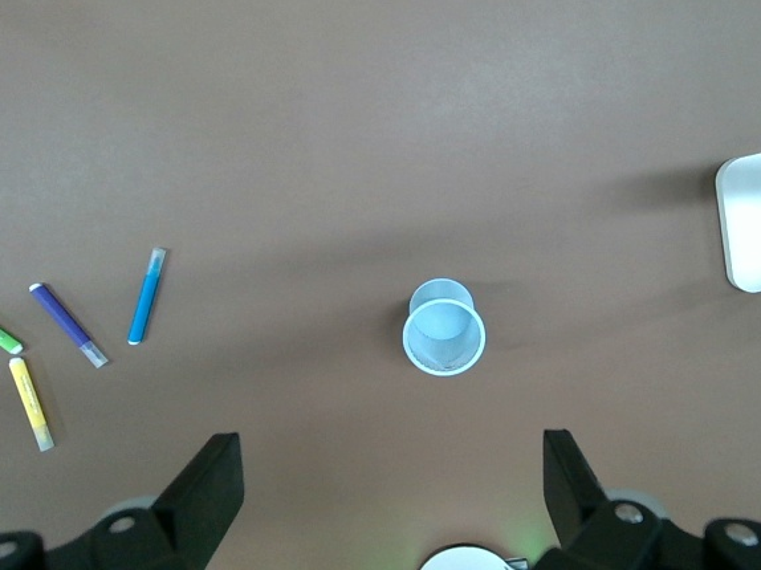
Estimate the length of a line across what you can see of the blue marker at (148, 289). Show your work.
True size ≈ 13.0 cm
Opposite edges: (133, 343), (160, 249)
Size in pixels = √((160 − 133)² + (343 − 249)²) = 98 px
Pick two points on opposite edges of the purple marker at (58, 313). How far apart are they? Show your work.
True size ≈ 13.2 cm
Opposite edges: (33, 284), (103, 364)
Size in pixels = √((103 − 33)² + (364 − 284)²) = 106 px
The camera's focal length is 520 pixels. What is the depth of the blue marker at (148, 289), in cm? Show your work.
Depth = focal length × true size ÷ size in pixels = 520 × 13.0 ÷ 98 = 69.0 cm
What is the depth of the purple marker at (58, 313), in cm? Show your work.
Depth = focal length × true size ÷ size in pixels = 520 × 13.2 ÷ 106 = 64.8 cm
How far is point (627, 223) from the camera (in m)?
0.637
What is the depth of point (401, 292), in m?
0.656
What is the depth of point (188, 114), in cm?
61.5
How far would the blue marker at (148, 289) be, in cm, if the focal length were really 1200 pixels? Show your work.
Depth = focal length × true size ÷ size in pixels = 1200 × 13.0 ÷ 98 = 159.2 cm
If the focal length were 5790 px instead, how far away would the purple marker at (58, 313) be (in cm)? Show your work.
Depth = focal length × true size ÷ size in pixels = 5790 × 13.2 ÷ 106 = 721.0 cm
